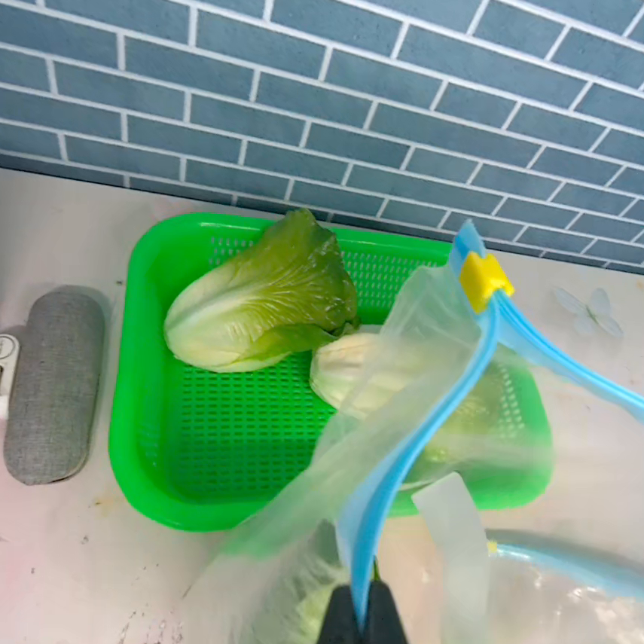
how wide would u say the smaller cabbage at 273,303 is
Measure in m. About 0.096 m.
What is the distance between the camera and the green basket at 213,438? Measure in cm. The camera is 46.3 cm from the green basket at 213,438.
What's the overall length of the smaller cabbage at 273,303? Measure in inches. About 6.5 in.
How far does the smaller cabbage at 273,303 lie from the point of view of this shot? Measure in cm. About 43.5 cm.
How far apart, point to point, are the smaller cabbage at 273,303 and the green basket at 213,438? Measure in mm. roughly 132 mm
